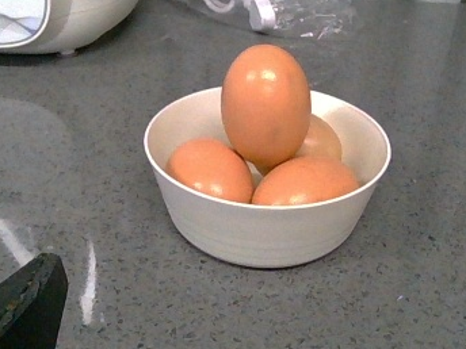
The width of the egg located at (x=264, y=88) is 4.1 centimetres.
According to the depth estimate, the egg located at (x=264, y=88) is 23.9 centimetres from the camera.
